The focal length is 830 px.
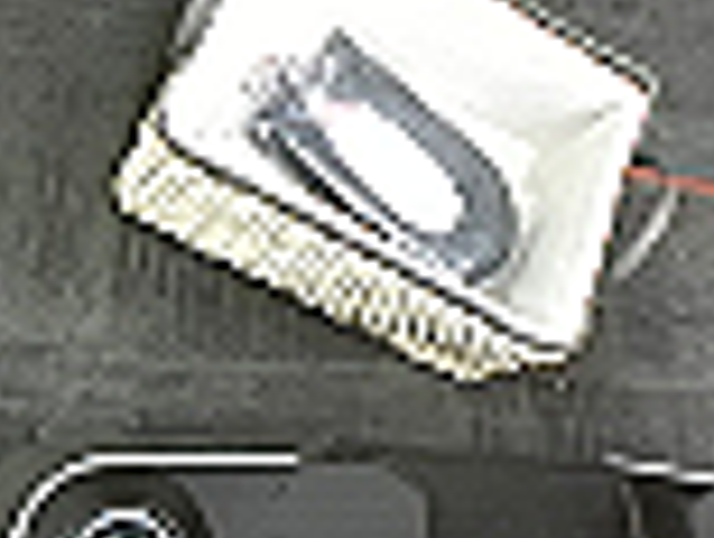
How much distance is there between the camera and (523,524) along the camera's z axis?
21.77 inches

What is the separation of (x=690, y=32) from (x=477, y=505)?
0.777 meters

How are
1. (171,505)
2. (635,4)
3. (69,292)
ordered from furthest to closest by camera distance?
(635,4) > (69,292) > (171,505)

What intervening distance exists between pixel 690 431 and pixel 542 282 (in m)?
0.303

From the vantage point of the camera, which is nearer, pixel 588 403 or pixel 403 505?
pixel 403 505

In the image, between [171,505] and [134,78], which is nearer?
[171,505]

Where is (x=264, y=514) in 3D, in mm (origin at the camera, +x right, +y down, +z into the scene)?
(-52, 138, 465)

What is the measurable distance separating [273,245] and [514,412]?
1.043 ft

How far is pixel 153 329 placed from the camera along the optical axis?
0.719m

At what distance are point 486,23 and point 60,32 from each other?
0.389 meters

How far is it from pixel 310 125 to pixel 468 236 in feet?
0.579

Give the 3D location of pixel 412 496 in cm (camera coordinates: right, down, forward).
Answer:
(3.3, 13.6, 49.9)

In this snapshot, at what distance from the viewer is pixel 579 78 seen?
770 millimetres

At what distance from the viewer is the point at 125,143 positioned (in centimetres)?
75.0

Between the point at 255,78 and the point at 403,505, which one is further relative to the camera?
the point at 255,78

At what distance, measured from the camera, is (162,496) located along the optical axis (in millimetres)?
447

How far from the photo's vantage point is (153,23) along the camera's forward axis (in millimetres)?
791

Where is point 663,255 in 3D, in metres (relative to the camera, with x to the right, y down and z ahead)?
(0.347, -0.016, 0.959)

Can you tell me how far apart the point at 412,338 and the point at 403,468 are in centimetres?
22.7

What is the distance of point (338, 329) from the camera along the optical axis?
0.786m

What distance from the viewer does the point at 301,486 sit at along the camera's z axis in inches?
18.75

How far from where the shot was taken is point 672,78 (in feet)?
3.393

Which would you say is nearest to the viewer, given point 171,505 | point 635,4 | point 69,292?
point 171,505
